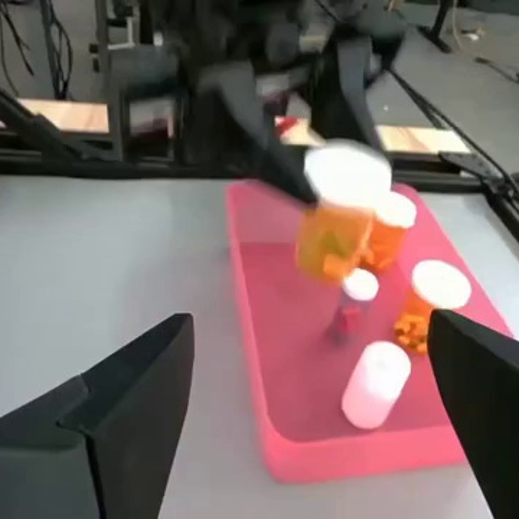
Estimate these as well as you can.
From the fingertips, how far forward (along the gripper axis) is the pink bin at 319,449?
The axial distance from the jaws to the pink bin at 319,449 is 10.3 cm.
